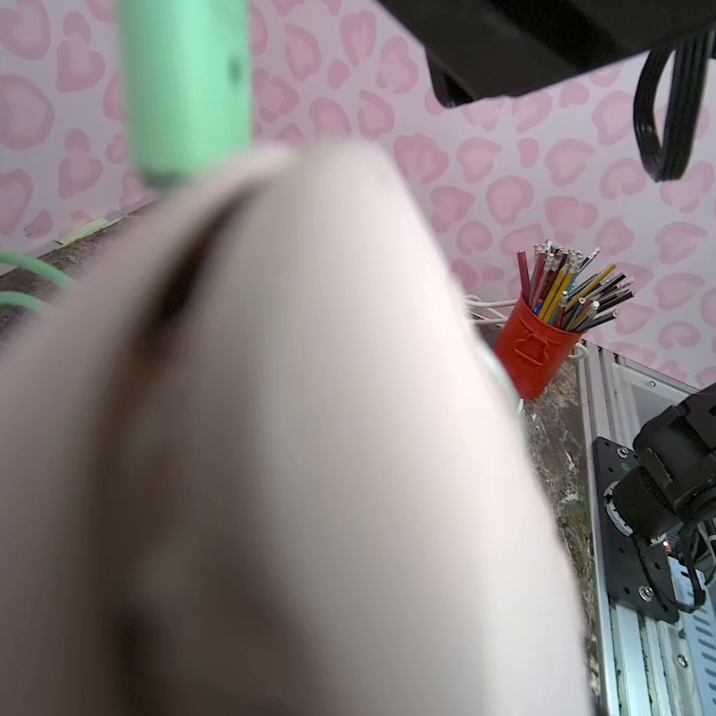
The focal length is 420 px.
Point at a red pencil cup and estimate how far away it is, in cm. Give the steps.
Position in the image: (532, 349)
Edges: (499, 336), (558, 368)
Span in pixels = √((558 - 499)² + (368 - 336)²) = 67 px
True span ≈ 8.5 cm
Depth = focal length × true span / span in pixels = 420 × 8.5 / 67 = 53.3 cm
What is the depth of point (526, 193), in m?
0.641
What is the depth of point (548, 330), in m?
0.511
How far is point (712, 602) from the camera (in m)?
0.442
